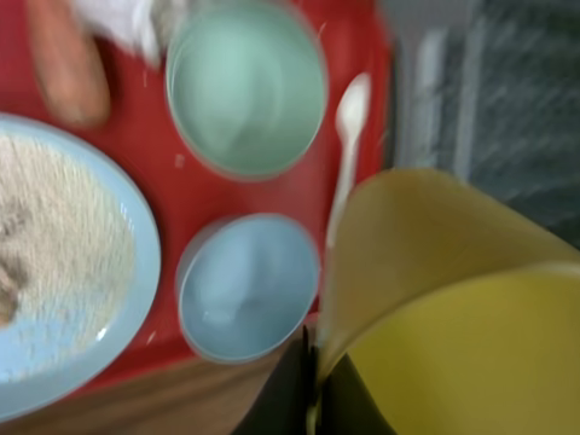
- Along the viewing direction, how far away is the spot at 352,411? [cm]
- Roughly 5.9 cm.
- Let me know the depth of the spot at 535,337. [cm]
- 12.1 cm or so.
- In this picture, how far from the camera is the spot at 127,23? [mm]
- Depth: 241 mm.
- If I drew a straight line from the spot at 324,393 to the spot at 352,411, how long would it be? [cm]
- Straight line: 1.1 cm.
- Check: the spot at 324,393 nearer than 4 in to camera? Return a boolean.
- True
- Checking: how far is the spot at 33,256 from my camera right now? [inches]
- The spot at 33,256 sits about 9.8 in away.
